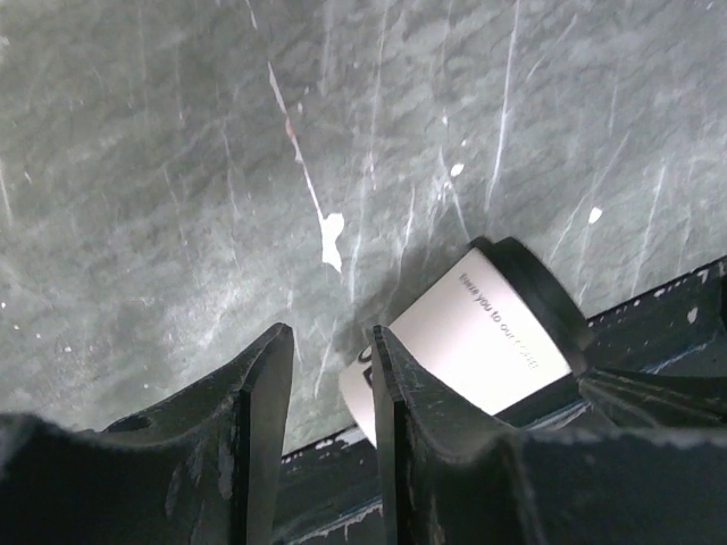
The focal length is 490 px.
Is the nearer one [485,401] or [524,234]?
[485,401]

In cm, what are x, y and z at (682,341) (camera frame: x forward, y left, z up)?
(38.0, -24.5, -5.3)

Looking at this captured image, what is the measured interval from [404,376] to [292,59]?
0.646 feet

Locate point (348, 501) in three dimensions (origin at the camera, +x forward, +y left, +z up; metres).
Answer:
(0.331, 0.011, -0.156)

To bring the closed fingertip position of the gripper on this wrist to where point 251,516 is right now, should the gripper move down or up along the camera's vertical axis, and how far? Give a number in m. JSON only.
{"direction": "down", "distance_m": 0.029}

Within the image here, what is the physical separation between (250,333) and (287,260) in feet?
0.156

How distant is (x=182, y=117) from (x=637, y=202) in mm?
289

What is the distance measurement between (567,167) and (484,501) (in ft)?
0.993

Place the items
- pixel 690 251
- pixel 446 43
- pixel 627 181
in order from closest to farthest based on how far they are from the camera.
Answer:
pixel 446 43
pixel 627 181
pixel 690 251

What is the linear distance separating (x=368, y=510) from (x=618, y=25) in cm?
34.4

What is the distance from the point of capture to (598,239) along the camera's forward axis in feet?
1.084

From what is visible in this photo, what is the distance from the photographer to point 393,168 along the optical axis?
0.275 metres

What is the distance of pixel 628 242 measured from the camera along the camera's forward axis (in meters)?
0.339

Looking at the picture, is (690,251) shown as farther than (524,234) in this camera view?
Yes

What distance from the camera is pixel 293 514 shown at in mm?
321

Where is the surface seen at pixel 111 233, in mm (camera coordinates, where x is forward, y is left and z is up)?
(242, 127, 20)

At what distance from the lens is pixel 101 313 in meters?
0.252

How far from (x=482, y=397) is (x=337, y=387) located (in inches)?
3.80

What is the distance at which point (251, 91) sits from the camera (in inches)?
9.54

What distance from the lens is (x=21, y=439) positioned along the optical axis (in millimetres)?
33

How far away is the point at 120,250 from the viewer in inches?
9.67

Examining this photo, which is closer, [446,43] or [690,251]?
[446,43]

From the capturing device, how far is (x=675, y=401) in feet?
0.554

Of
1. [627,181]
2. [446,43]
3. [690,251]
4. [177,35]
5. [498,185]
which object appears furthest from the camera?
[690,251]

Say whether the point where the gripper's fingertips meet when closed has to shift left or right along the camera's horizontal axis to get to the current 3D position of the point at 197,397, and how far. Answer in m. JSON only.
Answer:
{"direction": "left", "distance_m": 0.020}

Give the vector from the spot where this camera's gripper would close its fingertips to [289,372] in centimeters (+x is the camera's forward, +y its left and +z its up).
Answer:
(-0.4, 1.2, -1.1)

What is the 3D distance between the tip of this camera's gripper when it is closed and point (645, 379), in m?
0.126
